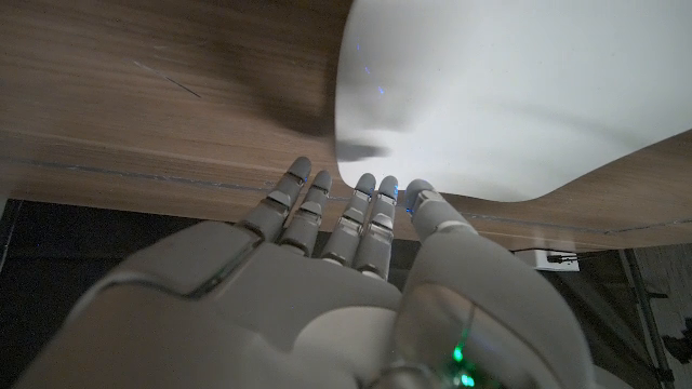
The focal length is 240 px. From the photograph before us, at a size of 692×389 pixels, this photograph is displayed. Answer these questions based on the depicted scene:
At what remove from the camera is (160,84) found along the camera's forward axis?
0.162 metres

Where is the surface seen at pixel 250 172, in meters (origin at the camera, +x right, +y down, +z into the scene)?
(-0.123, -0.035, 0.297)

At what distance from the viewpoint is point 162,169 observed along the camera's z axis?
0.304m

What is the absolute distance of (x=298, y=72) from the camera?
146 mm

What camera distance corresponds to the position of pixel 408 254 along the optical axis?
653mm

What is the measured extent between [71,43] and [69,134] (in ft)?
0.506

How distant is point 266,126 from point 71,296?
0.647 meters

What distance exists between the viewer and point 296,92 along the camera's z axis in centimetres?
16.2

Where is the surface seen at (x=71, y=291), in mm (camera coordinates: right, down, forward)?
(-591, 173, 511)

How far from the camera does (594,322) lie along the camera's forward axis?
0.679 meters

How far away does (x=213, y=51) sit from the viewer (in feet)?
0.439

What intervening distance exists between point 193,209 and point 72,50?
0.388 m

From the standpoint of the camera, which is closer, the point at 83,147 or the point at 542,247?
the point at 83,147

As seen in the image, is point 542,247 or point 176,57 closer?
point 176,57

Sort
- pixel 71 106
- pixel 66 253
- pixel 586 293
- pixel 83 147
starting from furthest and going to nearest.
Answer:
pixel 586 293
pixel 66 253
pixel 83 147
pixel 71 106

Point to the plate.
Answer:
(497,97)

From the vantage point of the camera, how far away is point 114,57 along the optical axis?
0.467 feet

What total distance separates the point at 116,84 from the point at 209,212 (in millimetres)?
372
